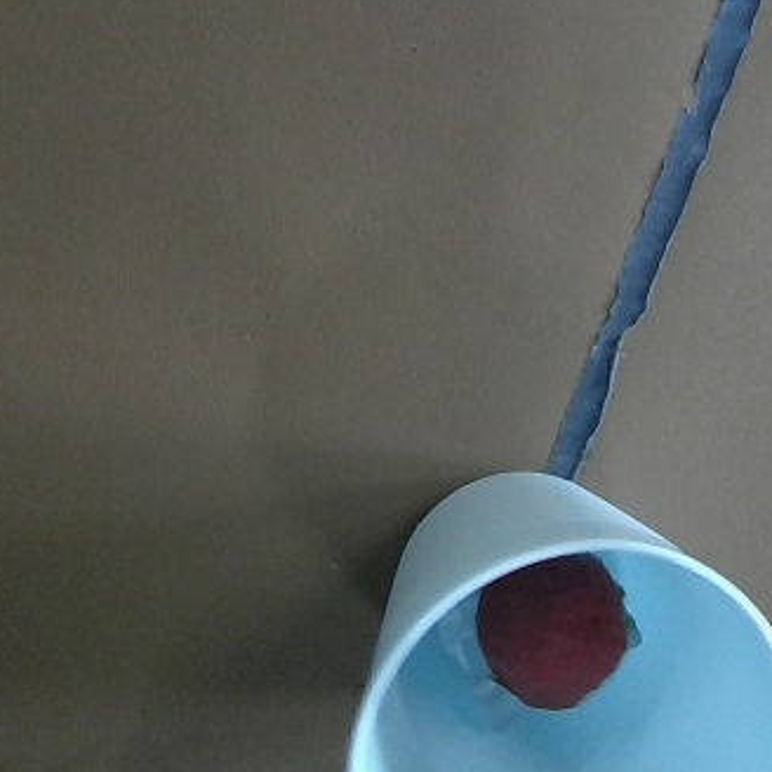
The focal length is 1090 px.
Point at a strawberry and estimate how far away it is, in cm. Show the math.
Position in the image: (556, 629)
Edges: (489, 660), (622, 607)
Span in pixels = √((622 − 489)² + (660 − 607)²) = 143 px
Physical span ≈ 3.1 cm
Distance = focal length × physical span ÷ span in pixels = 1090 × 3.1 ÷ 143 = 23.6 cm
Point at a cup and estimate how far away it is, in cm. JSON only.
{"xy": [693, 728], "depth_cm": 22.1}
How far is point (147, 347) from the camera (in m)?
0.248
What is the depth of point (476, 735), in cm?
24.5
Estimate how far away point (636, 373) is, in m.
0.268
